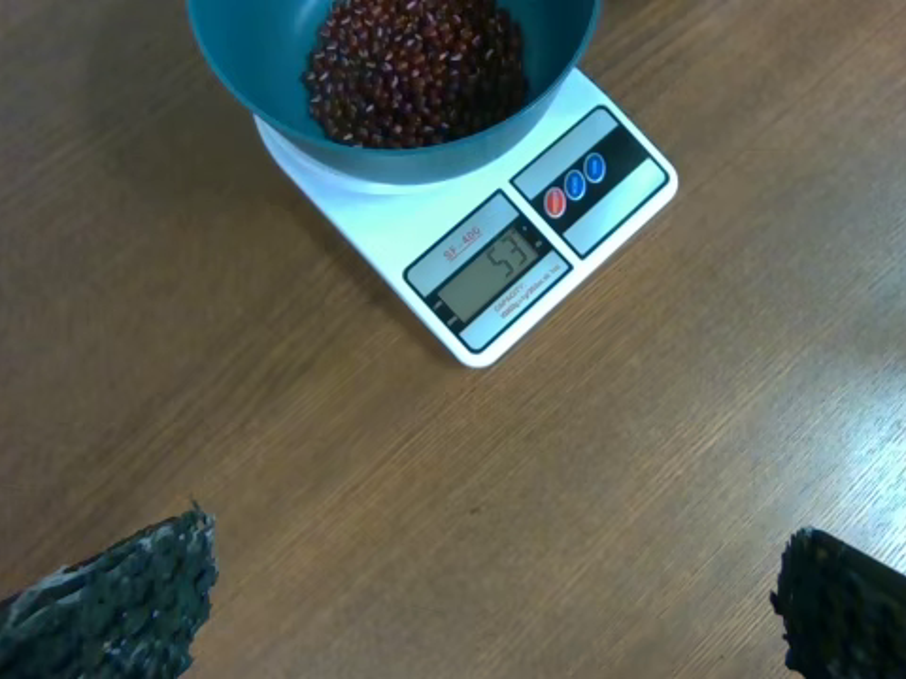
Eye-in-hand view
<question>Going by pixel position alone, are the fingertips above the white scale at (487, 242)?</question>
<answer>No.</answer>
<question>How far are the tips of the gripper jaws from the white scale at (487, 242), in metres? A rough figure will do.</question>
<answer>About 0.23 metres.</answer>
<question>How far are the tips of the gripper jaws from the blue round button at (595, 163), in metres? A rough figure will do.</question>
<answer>About 0.27 metres.</answer>
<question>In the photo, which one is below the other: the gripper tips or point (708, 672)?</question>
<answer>Point (708, 672).</answer>
